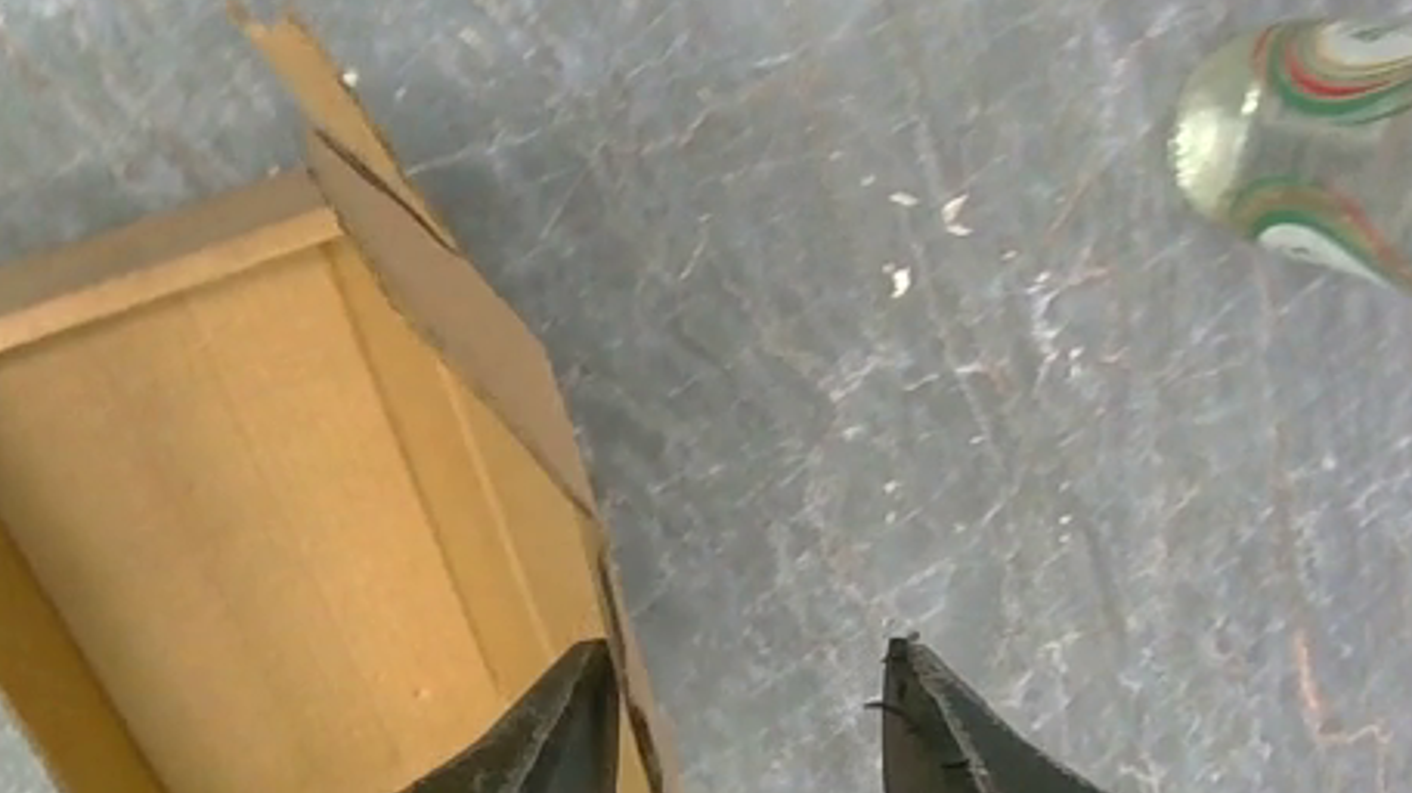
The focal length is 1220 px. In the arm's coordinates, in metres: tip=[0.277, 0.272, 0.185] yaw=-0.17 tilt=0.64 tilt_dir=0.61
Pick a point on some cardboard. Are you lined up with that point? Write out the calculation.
Cardboard: pixel (224, 466)
Going straight down, the gripper lands at: (412, 331)
Error right in the image ≈ -0.046 m
Error up in the image ≈ -0.026 m
Image right, in the arm's axes = (cos(yaw), sin(yaw)) = (cos(-0.17), sin(-0.17)) = (0.986, -0.169)
Image up, in the arm's axes = (-sin(yaw), cos(yaw)) = (0.169, 0.986)
Move = error right · image right + error up · image up = -0.046 · (0.986, -0.169) + (-0.026) · (0.169, 0.986) = (-0.050, -0.018) m
Target = tip + move = (0.277, 0.272) + (-0.050, -0.018) = (0.227, 0.254) m
Distance to move = √((-0.050)² + (-0.018)²) = 0.053 m
Lined up (within 0.02 m)? 0.053 ≥ 0.02, so no
